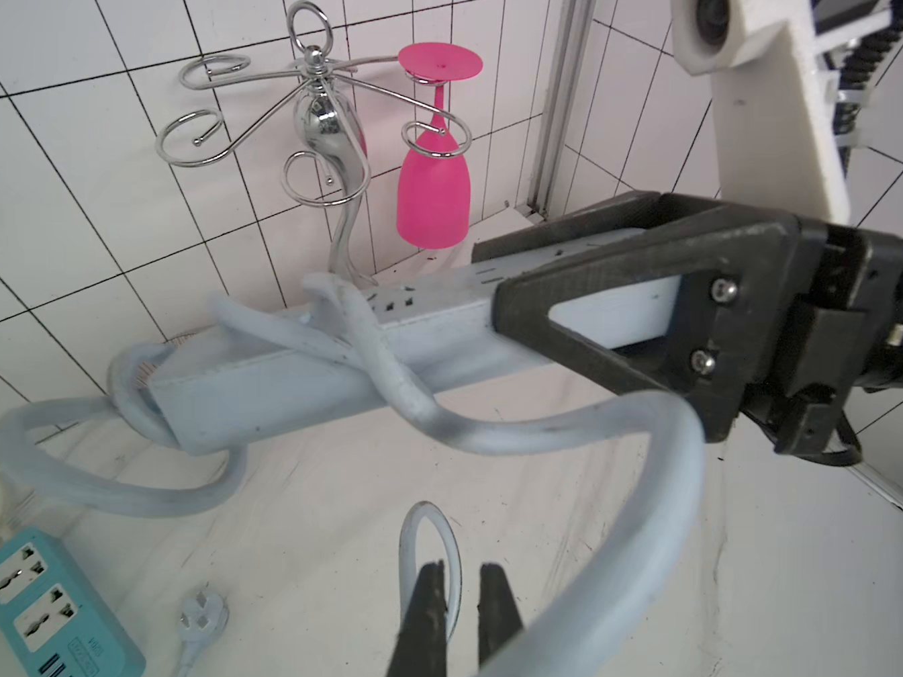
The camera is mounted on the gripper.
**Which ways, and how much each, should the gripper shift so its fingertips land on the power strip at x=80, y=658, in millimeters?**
Left: 277 millimeters; down: 265 millimeters; forward: 133 millimeters.

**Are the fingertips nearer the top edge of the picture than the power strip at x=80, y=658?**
Yes.

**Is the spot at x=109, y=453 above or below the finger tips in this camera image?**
Above.

